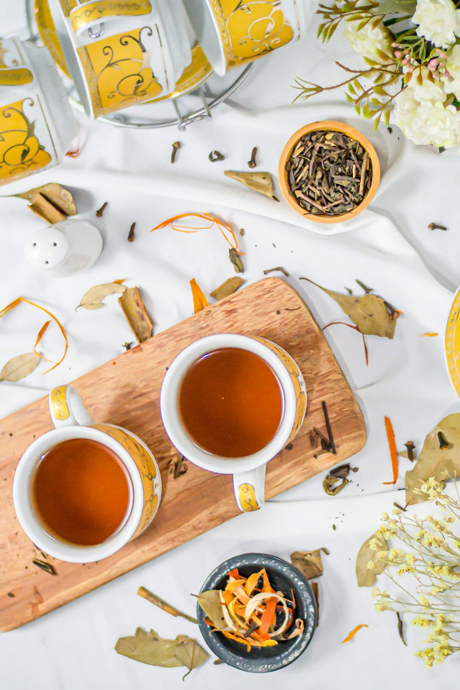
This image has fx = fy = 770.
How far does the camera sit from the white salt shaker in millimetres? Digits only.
529
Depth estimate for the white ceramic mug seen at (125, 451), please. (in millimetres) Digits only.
487
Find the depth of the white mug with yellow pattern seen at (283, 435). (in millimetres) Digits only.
470
